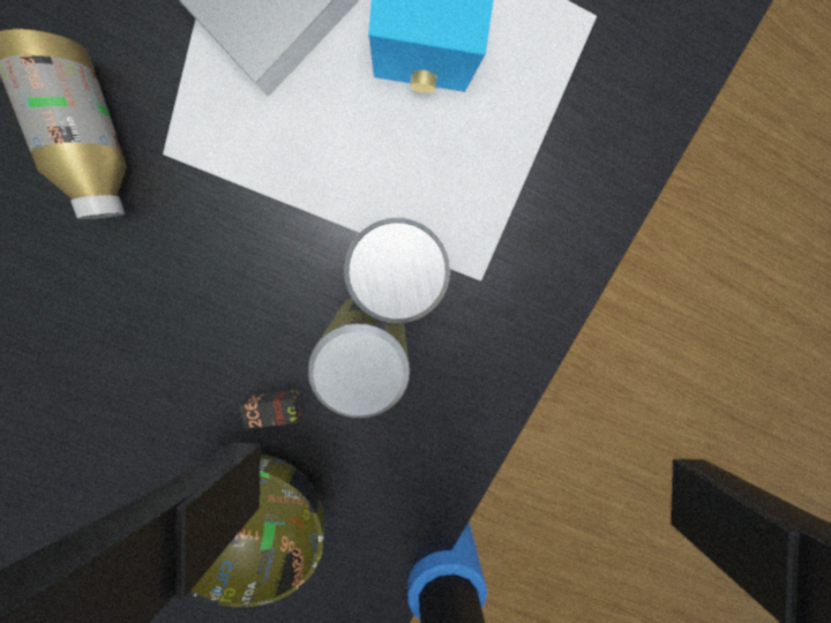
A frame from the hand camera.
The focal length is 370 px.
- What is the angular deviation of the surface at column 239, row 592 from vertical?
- ~6 deg.
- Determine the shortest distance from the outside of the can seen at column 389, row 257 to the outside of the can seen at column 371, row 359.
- ~0.2 in.
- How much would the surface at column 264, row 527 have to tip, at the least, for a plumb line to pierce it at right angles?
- ~0 deg.
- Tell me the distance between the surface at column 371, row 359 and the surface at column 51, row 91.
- ~11.4 in.
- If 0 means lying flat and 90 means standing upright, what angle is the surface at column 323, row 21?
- ~89 deg.
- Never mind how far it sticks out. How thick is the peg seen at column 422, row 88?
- ~0.8 in.
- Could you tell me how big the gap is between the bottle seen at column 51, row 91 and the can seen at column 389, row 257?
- ~7.5 in.
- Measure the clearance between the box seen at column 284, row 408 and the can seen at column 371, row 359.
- ~2.6 in.
